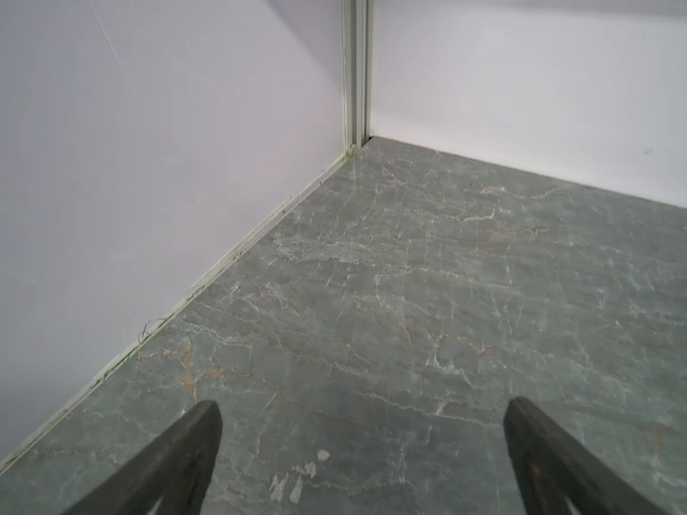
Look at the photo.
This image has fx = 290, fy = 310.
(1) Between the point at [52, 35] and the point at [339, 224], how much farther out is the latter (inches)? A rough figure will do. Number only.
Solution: 6
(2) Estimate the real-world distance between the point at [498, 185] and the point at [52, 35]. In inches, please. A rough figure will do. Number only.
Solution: 17
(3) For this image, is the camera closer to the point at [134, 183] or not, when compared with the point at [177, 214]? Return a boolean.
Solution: true
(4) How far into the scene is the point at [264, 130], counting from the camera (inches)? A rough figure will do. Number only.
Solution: 14
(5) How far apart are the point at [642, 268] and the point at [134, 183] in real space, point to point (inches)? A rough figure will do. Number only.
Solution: 18
